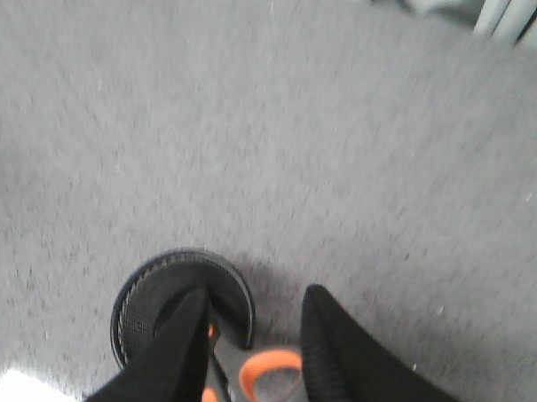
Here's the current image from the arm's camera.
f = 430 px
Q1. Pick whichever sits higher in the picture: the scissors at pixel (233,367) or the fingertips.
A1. the fingertips

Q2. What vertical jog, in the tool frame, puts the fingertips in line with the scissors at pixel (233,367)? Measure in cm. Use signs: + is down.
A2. +9.2

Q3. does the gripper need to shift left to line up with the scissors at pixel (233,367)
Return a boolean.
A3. true

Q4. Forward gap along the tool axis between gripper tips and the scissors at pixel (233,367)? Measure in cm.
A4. 8.8

